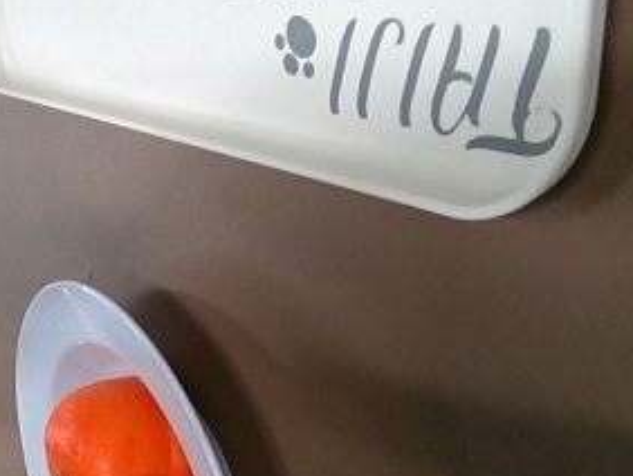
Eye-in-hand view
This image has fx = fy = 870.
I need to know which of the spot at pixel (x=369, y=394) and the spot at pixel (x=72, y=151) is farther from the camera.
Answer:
The spot at pixel (x=72, y=151)
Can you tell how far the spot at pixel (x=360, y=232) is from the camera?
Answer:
278 millimeters
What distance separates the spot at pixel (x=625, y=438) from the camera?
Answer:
221 millimeters
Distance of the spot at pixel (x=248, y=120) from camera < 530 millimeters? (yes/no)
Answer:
Yes
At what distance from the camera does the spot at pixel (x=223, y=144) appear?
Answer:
305 millimeters
